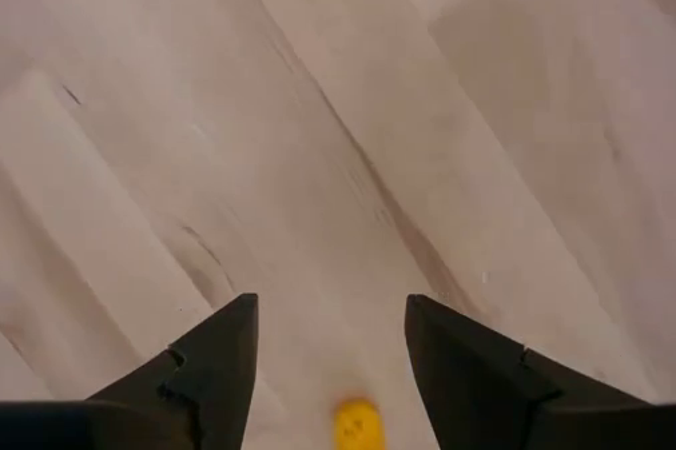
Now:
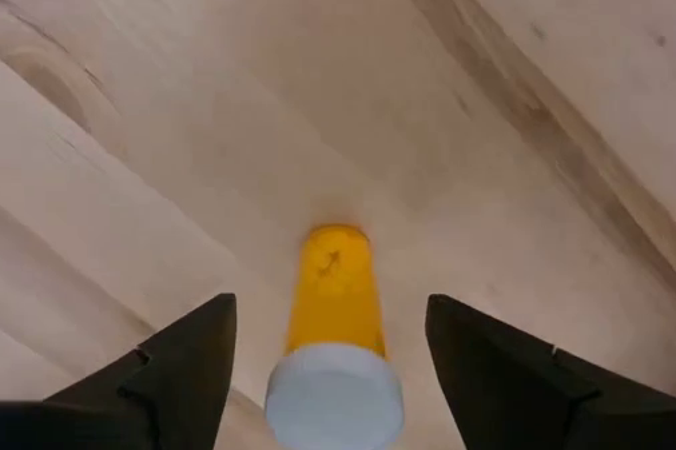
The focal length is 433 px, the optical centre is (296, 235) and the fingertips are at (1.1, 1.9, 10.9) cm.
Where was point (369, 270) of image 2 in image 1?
[381, 435]
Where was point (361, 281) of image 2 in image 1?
[380, 442]
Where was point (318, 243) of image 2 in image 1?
[346, 413]
